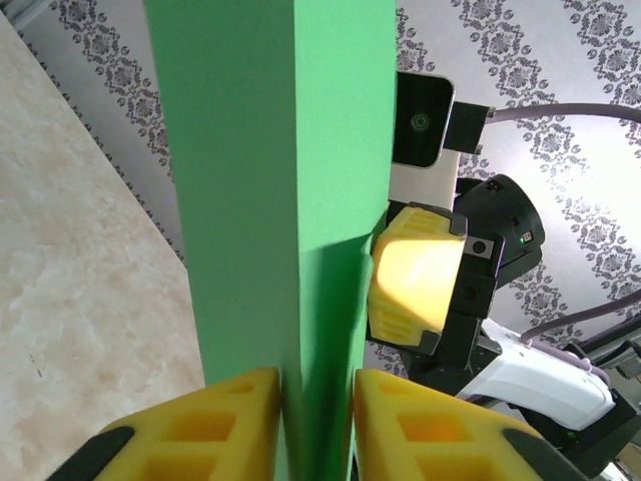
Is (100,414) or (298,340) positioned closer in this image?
(298,340)

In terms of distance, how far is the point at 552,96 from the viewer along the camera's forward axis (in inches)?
23.96

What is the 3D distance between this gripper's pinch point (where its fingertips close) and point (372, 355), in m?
0.667

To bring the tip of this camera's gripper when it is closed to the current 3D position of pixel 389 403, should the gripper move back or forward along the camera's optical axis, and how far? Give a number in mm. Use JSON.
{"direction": "back", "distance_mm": 21}

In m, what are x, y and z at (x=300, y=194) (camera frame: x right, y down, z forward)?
(-0.003, -0.009, 0.076)

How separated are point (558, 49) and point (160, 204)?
690 mm

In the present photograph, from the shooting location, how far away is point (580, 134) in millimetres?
623

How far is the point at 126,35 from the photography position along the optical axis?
2.124 feet

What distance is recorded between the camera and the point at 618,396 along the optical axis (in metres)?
0.380

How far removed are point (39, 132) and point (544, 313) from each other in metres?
0.835

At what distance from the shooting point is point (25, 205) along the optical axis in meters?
0.413

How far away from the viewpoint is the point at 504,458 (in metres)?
0.056

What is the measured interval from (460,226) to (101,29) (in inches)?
28.91

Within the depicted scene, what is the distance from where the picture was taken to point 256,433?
0.063 m

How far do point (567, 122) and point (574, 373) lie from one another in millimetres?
428

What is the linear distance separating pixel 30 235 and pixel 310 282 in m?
0.427

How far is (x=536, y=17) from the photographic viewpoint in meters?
0.584

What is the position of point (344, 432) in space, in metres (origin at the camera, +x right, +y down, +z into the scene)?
(0.008, 0.052, 0.109)

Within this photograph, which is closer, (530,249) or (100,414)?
(530,249)

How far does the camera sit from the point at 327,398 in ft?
0.307

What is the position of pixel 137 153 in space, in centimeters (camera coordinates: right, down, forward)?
(-30.7, -15.7, 68.3)

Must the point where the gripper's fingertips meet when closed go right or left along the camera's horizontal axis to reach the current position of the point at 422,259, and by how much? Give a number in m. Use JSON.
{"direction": "right", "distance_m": 0.032}

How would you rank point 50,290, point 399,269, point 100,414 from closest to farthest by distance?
point 399,269 → point 100,414 → point 50,290

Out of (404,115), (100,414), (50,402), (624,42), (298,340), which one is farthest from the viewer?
(624,42)

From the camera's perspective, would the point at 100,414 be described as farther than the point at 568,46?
No

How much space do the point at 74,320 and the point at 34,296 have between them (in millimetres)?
43

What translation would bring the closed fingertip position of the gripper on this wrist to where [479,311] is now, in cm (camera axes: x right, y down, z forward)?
(7.5, -0.3, 8.7)
